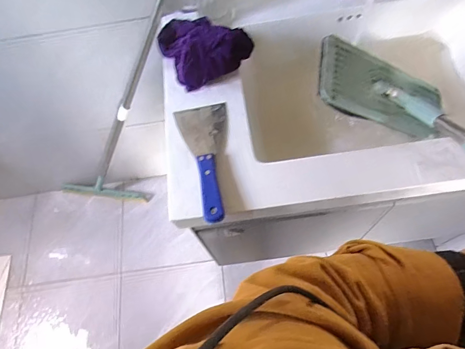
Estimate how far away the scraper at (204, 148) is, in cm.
57.0
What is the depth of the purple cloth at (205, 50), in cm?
65.7
